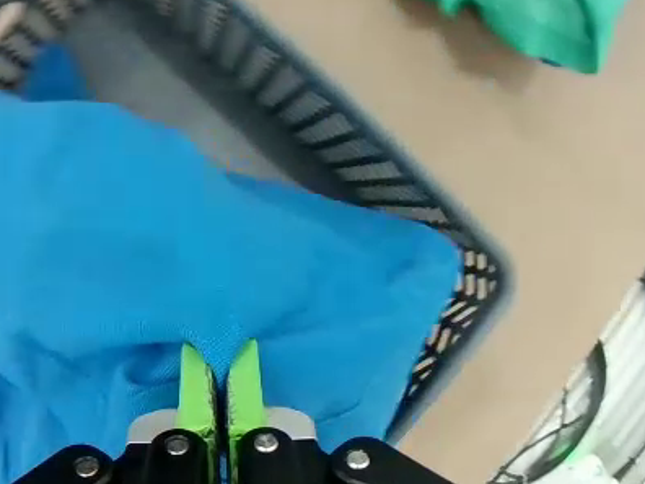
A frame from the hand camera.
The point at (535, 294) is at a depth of 44.9 centimeters.
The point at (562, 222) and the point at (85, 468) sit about 42.5 centimeters from each other.
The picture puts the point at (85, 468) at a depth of 9.7 centimeters.
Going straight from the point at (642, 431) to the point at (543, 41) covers 57.8 centimeters.
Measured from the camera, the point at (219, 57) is 33.9 centimeters away.
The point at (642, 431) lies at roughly 68.0 centimeters from the camera.
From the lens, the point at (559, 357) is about 46.3 centimeters away.
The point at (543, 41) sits 34.8 centimeters from the camera.
